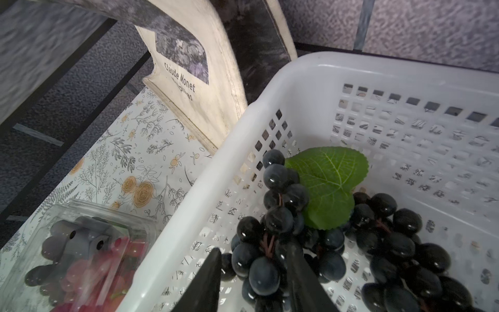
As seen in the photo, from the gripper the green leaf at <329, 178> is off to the right.
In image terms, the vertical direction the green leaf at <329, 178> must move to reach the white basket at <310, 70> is up.
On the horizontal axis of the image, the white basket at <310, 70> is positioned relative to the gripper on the right.
